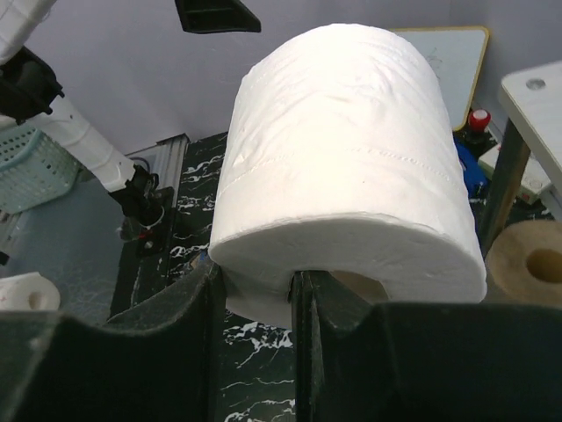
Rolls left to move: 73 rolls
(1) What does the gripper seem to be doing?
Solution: Holding a roll of white paper
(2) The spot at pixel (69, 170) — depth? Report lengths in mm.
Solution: About 1023 mm.
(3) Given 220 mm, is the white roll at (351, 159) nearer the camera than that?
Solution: Yes.
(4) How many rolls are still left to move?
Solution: 73 rolls
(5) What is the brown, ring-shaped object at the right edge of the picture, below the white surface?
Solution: It looks like a roll of brown tape or similar material.
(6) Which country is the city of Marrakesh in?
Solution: Morocco
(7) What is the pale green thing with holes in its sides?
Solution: It is a plastic basket.
